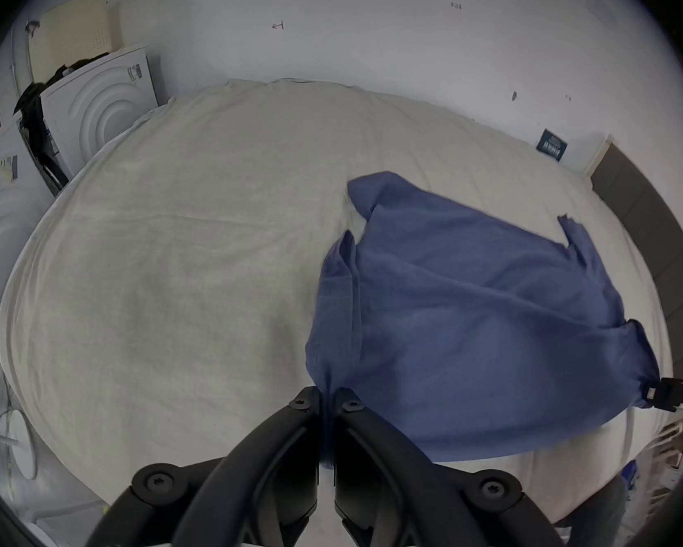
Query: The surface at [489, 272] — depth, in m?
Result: 0.225 metres
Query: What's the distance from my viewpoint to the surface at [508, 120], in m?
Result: 0.716 metres
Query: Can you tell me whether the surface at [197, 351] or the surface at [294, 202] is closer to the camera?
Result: the surface at [197, 351]
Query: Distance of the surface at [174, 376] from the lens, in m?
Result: 0.152 metres
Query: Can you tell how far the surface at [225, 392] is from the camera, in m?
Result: 0.154 metres
